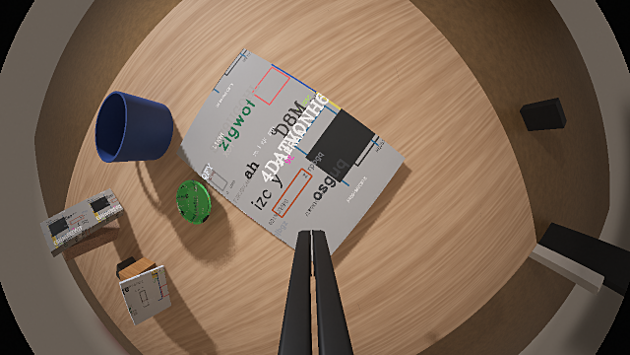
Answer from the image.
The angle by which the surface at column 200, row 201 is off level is 0 deg.
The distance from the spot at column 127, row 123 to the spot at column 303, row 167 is 217 mm.
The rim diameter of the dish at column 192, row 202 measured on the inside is 54 mm.
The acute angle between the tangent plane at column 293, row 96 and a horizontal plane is 0 deg.
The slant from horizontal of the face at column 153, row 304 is 75 deg.
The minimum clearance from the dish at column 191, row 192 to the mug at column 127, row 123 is 62 mm.
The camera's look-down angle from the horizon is 84 deg.
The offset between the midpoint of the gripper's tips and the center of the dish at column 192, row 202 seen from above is 166 mm.
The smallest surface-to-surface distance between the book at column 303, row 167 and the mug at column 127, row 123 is 26 mm.
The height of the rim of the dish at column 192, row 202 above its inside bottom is 11 mm.
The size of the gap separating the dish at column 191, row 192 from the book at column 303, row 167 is 7 mm.
